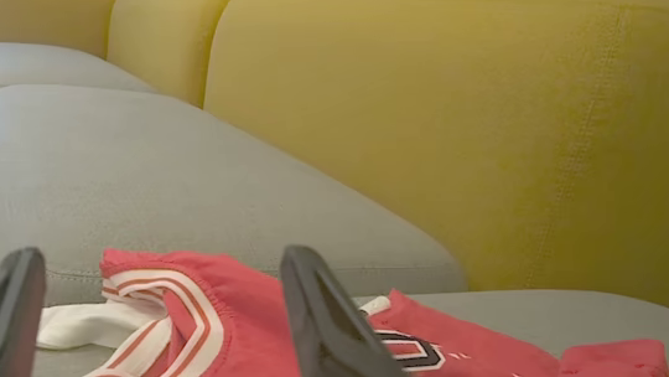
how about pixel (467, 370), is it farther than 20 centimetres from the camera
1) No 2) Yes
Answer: 2) Yes
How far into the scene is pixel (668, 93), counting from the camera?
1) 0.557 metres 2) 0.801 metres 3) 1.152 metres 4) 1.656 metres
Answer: 2) 0.801 metres
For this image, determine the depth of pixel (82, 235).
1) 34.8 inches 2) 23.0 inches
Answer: 2) 23.0 inches
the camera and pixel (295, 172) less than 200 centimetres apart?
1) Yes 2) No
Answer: 1) Yes
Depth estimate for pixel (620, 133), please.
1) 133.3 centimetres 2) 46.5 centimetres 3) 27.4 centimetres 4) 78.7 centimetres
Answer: 4) 78.7 centimetres
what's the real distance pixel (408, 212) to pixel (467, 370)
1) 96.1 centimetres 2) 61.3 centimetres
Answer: 2) 61.3 centimetres
